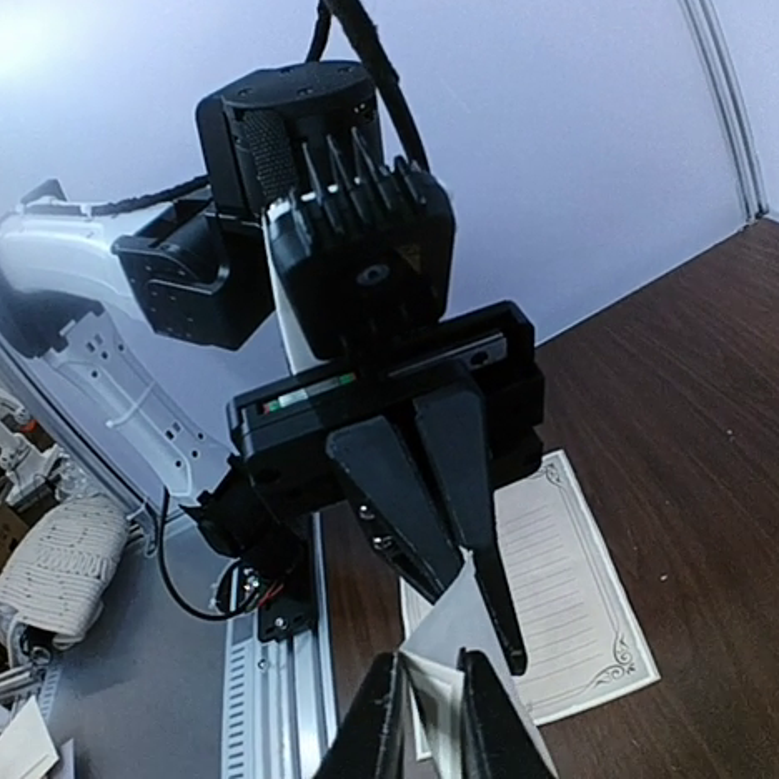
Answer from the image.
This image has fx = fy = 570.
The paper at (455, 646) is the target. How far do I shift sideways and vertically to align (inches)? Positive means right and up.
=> +0.2, +0.3
